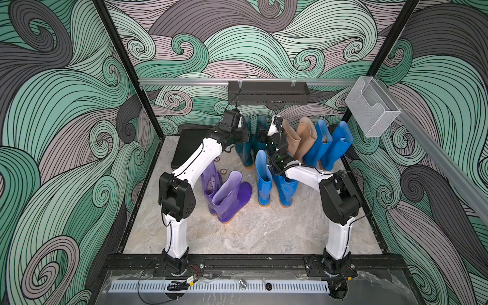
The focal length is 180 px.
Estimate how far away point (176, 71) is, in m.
0.961
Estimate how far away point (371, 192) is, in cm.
96.1
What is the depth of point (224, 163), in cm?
109.2
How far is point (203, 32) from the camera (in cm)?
81.7
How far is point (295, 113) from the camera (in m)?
1.161
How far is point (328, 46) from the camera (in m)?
0.858
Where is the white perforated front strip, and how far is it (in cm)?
(192, 287), 71.2 cm
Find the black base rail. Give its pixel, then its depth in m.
(196, 264), 0.751 m
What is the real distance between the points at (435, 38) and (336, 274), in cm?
94.0
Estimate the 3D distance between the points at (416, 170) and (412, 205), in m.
0.142
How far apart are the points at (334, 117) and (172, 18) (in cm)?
102.9
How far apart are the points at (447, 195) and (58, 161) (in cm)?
125.2
